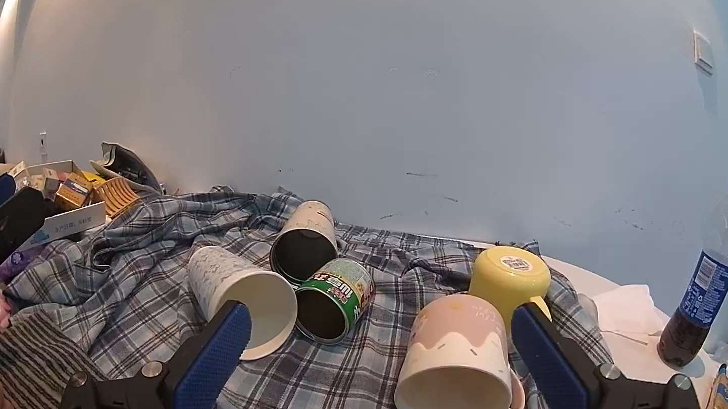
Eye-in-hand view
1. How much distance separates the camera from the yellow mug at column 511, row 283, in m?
0.263m
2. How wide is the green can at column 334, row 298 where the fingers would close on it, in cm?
6.2cm
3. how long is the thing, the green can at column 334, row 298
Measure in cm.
9.1cm
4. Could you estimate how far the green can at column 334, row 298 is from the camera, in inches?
10.4in
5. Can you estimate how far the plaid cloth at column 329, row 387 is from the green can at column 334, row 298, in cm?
8.0cm
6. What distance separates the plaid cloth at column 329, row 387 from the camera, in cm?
23.4cm
